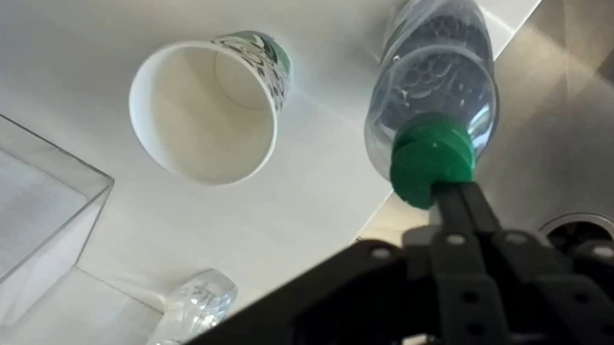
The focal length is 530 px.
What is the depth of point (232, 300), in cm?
50.2
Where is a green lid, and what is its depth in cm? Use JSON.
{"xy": [432, 156], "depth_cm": 18.8}
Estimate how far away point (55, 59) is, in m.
0.423
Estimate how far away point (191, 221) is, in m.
0.478
